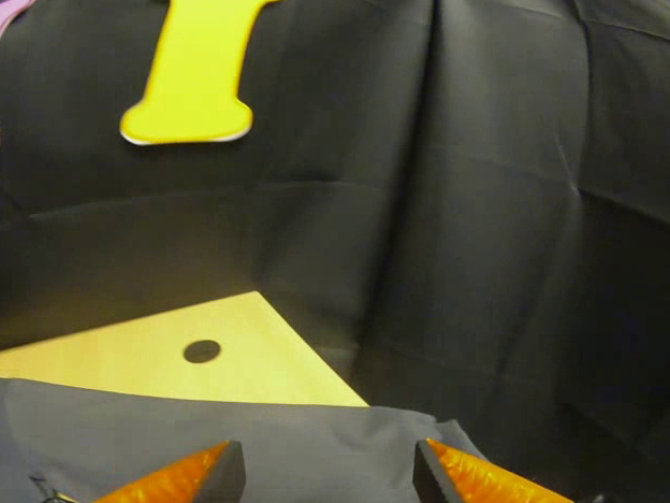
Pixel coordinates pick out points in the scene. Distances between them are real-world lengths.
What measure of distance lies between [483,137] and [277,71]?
0.33 metres

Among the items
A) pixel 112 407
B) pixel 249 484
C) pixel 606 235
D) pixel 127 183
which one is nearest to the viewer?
pixel 249 484

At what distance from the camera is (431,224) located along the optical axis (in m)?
0.56

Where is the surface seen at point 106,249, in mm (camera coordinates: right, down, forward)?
(-305, -14, 391)

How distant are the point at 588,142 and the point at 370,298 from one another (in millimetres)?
519

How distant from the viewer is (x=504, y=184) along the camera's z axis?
49.7 centimetres

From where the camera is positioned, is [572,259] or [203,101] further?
[572,259]

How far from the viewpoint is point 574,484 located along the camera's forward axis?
1.249ft

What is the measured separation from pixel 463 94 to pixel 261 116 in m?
0.33

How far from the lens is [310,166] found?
52.0 cm

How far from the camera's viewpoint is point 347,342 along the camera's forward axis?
2.190ft

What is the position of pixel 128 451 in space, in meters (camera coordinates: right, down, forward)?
(-0.200, 0.209, 0.232)

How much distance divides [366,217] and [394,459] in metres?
0.44

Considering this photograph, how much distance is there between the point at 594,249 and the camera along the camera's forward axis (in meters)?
0.43

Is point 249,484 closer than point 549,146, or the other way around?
point 249,484

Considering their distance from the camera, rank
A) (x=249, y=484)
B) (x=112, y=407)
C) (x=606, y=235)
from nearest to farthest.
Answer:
(x=249, y=484), (x=112, y=407), (x=606, y=235)

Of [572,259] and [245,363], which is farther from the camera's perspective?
[572,259]

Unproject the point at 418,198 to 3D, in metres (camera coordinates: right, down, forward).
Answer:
(0.140, -0.105, 0.569)

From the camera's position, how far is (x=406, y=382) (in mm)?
594

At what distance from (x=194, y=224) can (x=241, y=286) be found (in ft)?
0.51

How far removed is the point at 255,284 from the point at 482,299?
382 mm

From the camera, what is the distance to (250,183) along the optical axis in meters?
0.48

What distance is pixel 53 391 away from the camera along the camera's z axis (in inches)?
11.39
